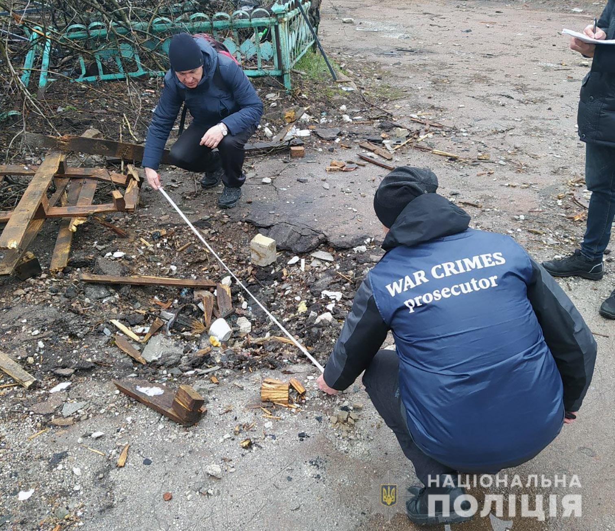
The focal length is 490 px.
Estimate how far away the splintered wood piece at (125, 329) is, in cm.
354.7
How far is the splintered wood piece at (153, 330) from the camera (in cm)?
358.8
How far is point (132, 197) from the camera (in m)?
4.367
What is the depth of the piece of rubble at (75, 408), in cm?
293.8
